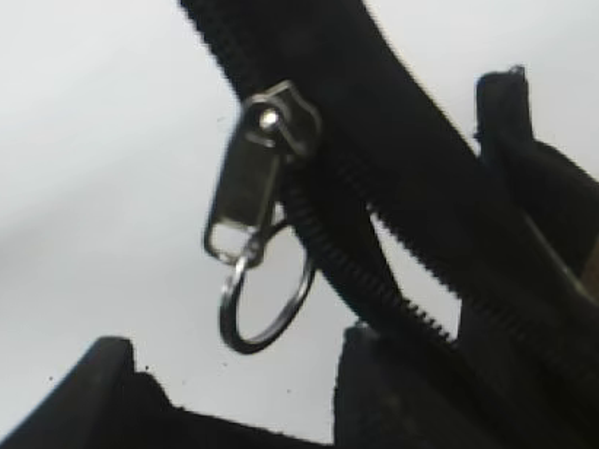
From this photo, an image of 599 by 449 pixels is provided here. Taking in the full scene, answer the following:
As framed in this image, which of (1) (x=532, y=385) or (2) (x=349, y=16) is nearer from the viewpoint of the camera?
(2) (x=349, y=16)

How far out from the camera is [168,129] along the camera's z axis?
1.366 ft

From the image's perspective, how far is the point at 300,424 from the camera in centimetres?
30.6

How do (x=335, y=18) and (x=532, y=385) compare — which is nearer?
(x=335, y=18)

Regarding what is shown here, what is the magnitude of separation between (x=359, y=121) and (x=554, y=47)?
0.297 metres

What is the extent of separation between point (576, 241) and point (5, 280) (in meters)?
0.334

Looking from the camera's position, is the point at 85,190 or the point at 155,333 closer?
the point at 155,333

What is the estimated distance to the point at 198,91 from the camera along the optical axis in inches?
16.73

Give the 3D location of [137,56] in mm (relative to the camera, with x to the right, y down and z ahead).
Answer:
(-104, -108, 457)

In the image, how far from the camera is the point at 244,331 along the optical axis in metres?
0.337

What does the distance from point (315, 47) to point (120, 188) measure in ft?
1.060

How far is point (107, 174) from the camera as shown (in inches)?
16.27

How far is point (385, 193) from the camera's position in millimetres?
106

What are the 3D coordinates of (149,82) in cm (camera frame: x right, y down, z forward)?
(-9.3, -8.8, 44.1)

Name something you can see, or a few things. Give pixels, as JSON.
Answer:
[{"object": "zipper", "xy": [263, 169]}]

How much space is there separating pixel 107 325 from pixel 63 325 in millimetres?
27

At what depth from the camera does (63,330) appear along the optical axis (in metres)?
0.366

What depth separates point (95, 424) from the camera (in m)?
0.089
